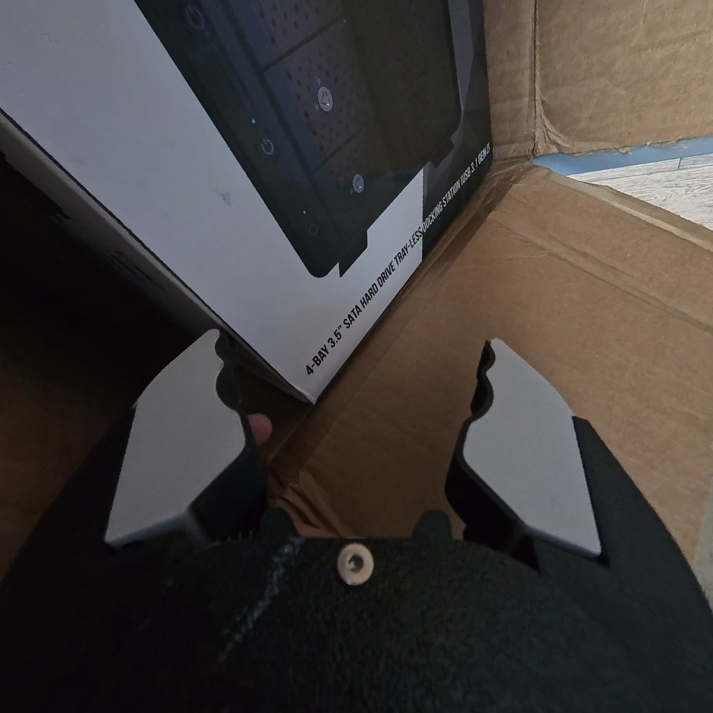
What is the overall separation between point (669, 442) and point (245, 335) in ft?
0.641

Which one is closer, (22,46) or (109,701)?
(109,701)

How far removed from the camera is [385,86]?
145mm

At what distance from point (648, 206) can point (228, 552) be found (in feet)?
0.939

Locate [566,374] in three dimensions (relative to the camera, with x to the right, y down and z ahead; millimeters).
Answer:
(107, 9, 154)

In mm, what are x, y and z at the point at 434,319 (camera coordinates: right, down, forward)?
(45, -21, 176)

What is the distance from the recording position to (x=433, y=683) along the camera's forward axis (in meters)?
0.038

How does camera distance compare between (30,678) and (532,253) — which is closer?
(30,678)

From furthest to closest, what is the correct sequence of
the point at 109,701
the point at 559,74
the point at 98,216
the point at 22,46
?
1. the point at 559,74
2. the point at 98,216
3. the point at 22,46
4. the point at 109,701

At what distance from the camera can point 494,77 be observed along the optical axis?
0.204 meters

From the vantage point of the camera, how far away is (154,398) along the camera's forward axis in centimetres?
8.5

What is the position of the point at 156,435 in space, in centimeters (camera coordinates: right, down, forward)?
(-4.9, 1.9, 7.4)

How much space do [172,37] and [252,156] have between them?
34mm

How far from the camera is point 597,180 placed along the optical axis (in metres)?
0.214

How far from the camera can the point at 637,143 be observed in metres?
0.185

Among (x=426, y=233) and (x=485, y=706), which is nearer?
(x=485, y=706)

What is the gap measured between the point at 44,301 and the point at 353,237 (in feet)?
0.613

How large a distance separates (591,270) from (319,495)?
0.201 meters

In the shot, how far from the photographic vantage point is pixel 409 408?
0.153 m

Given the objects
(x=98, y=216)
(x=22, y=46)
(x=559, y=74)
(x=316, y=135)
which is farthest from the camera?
(x=559, y=74)

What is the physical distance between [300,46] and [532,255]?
161 mm

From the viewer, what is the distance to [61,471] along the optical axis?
101 millimetres

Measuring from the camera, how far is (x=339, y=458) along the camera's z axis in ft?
0.478
